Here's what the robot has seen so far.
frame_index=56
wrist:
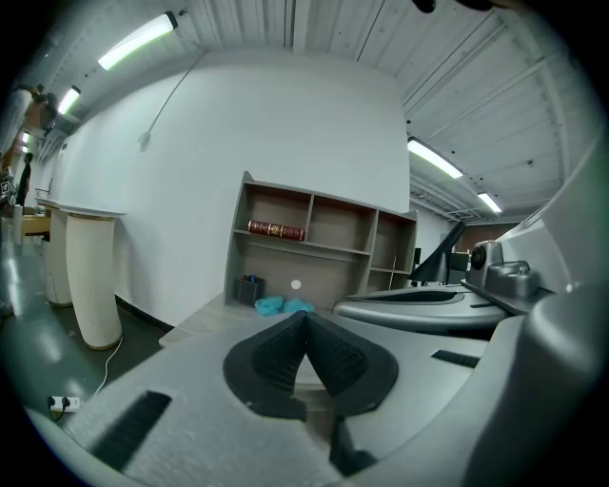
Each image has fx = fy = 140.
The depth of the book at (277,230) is 21.3 in.
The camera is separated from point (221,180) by 27.1 in.
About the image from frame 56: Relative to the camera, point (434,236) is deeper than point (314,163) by 79.3 in.
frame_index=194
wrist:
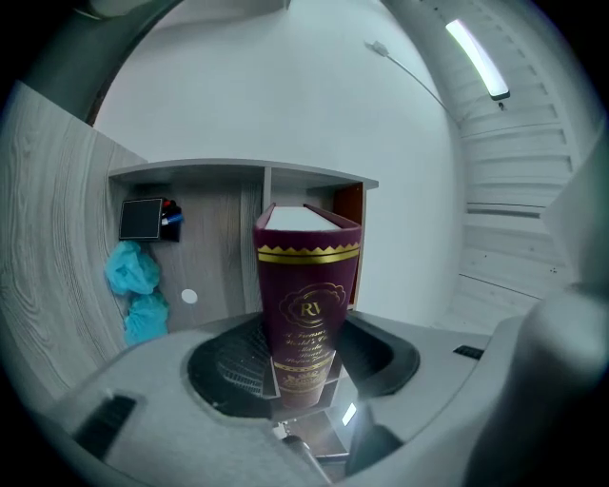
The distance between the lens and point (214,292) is 14.1 in.
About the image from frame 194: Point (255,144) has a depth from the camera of 14.3 in.
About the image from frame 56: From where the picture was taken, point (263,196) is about 27.6 in away.
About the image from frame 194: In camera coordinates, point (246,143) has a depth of 14.0 in.
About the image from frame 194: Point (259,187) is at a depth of 13.1 in.
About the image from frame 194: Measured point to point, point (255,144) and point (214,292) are 17.7 in apart.
